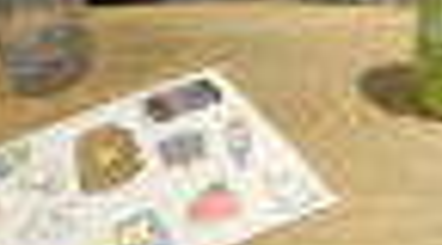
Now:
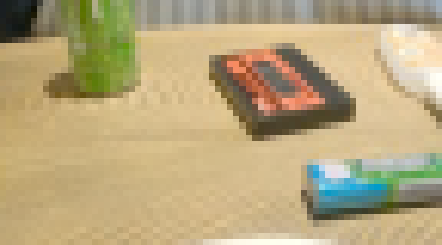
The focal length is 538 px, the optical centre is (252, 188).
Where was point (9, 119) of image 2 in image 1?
[341, 144]
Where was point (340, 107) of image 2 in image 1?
out of view
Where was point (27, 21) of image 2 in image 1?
out of view
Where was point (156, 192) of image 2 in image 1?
out of view
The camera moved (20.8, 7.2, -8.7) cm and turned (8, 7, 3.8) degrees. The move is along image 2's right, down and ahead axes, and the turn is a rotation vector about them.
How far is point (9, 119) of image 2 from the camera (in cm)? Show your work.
In image 1: (341, 144)
Lens distortion: too large to triangulate
Depth ≈ 40.0 cm
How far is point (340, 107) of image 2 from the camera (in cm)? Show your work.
In image 1: out of view, so can't triangulate
Depth ≈ 37.2 cm
